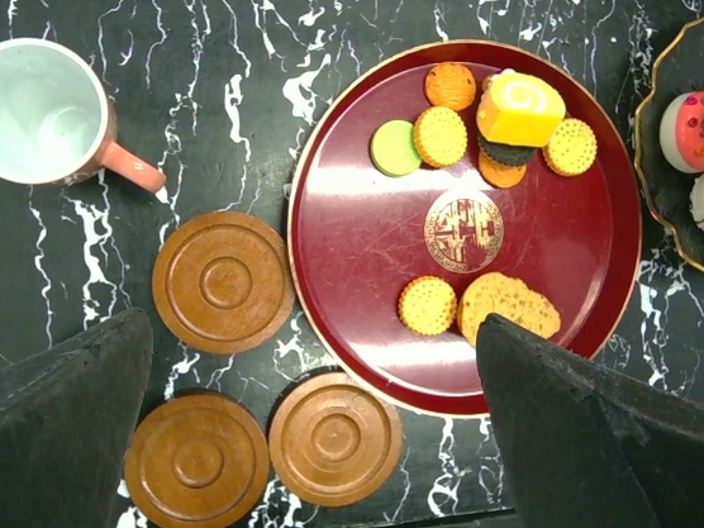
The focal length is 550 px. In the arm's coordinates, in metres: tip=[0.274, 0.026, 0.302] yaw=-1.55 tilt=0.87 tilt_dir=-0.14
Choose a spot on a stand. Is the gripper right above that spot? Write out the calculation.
Stand: pixel (659, 95)
Going straight down, the gripper lands at: (247, 266)
Offset right in the picture ~ 0.342 m
Offset up in the picture ~ 0.143 m
Picture right, in the arm's axes = (cos(yaw), sin(yaw)) = (cos(-1.55), sin(-1.55)) = (0.021, -1.000)
Picture up, in the arm's axes = (-sin(yaw), cos(yaw)) = (1.000, 0.021)
Move = offset right * picture right + offset up * picture up = 0.342 * (0.021, -1.000) + 0.143 * (1.000, 0.021) = (0.150, -0.339) m
New position = tip + move = (0.274, 0.026) + (0.150, -0.339) = (0.424, -0.313) m
Distance to move = sqrt(0.150**2 + (-0.339)**2) = 0.371 m
Lined up (within 0.02 m)? 0.371 >= 0.02, so no
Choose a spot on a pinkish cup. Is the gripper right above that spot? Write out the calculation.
Pinkish cup: pixel (34, 114)
Going straight down, the gripper lands at: (247, 266)
Offset right in the picture ~ -0.147 m
Offset up in the picture ~ 0.106 m
Picture right, in the arm's axes = (cos(yaw), sin(yaw)) = (cos(-1.55), sin(-1.55)) = (0.021, -1.000)
Picture up, in the arm's axes = (-sin(yaw), cos(yaw)) = (1.000, 0.021)
Move = offset right * picture right + offset up * picture up = -0.147 * (0.021, -1.000) + 0.106 * (1.000, 0.021) = (0.103, 0.149) m
New position = tip + move = (0.274, 0.026) + (0.103, 0.149) = (0.377, 0.175) m
Distance to move = sqrt(0.103**2 + 0.149**2) = 0.181 m
Lined up (within 0.02 m)? 0.181 >= 0.02, so no
